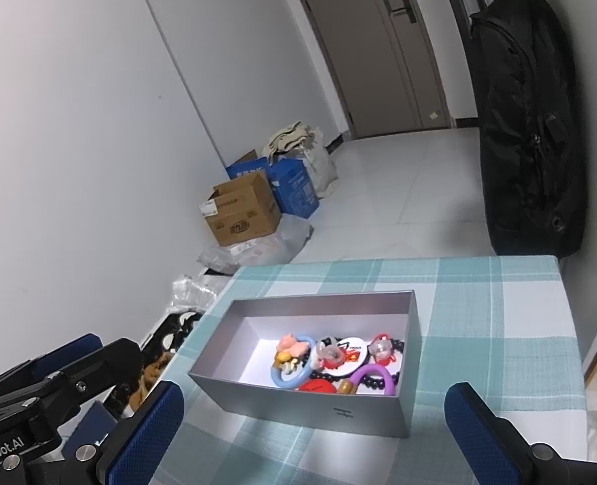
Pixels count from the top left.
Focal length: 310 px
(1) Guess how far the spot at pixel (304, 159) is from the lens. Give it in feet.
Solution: 5.1
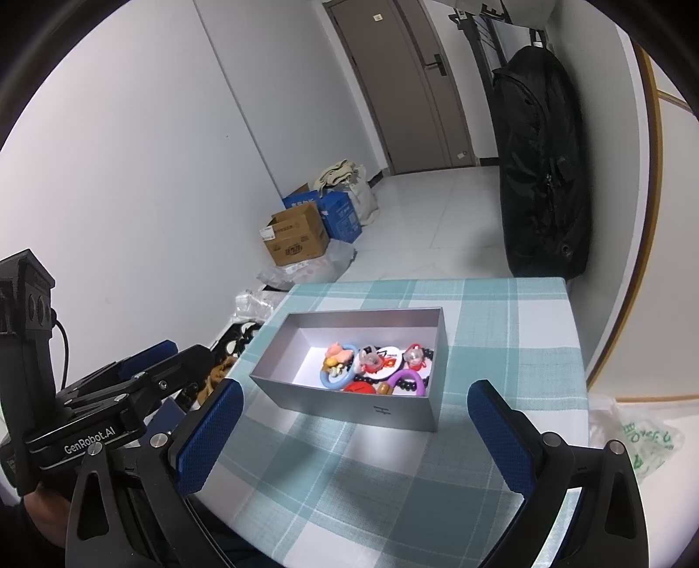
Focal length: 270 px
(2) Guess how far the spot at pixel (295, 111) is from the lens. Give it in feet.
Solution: 4.5
